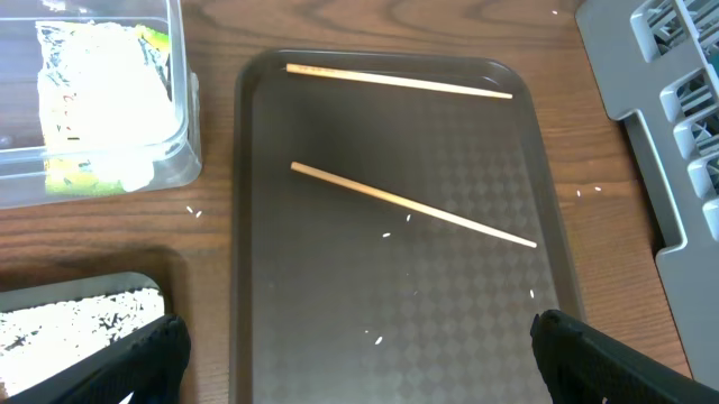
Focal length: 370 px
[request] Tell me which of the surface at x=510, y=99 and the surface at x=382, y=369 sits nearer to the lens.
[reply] surface at x=382, y=369
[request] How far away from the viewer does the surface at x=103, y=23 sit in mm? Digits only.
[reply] 265
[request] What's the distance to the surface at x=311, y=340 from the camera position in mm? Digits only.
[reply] 290
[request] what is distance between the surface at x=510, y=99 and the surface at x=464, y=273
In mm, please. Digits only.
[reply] 205
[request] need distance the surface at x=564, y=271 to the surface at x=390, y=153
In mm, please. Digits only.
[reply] 202
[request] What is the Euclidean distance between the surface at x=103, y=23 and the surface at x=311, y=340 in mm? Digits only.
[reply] 285
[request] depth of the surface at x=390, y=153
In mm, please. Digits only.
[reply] 354
